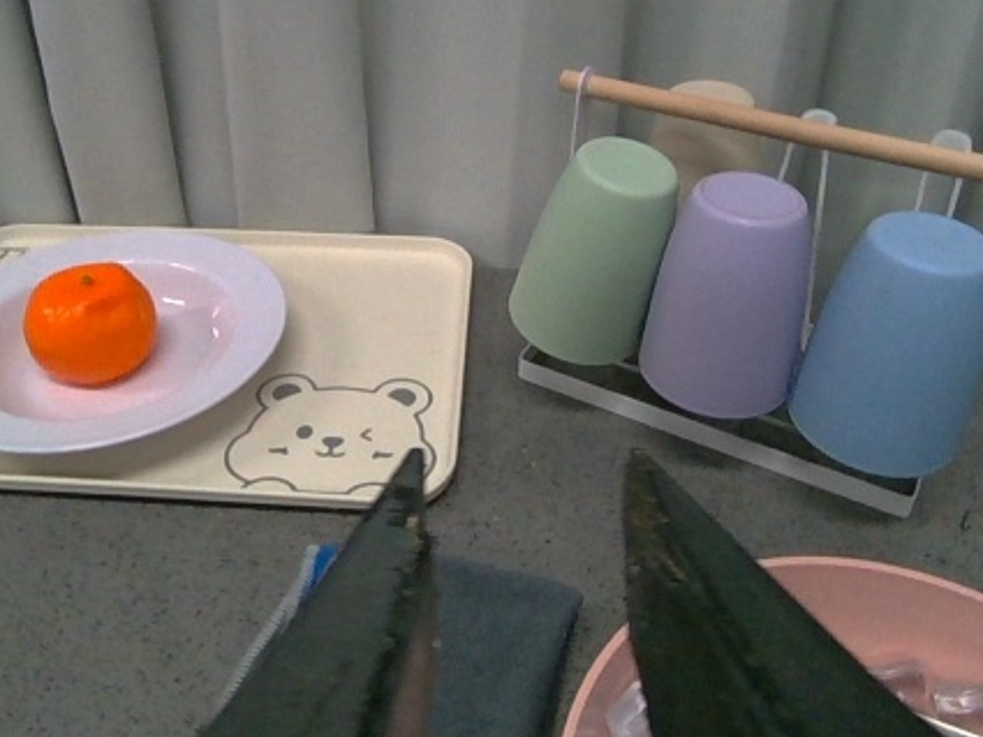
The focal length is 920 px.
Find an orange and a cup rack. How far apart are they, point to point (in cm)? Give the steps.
Orange: at (91, 313), depth: about 53.4 cm
Cup rack: at (764, 440), depth: about 50.5 cm
Gap in the image plane: about 38.7 cm
Depth gap = 53.4 - 50.5 = 2.9 cm
Total distance = sqrt(gap in the image plane^2 + depth gap^2) = sqrt(38.7^2 + 2.9^2) = 38.8 cm
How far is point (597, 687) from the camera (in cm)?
28.2
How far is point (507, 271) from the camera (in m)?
0.686
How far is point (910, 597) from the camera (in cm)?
31.7
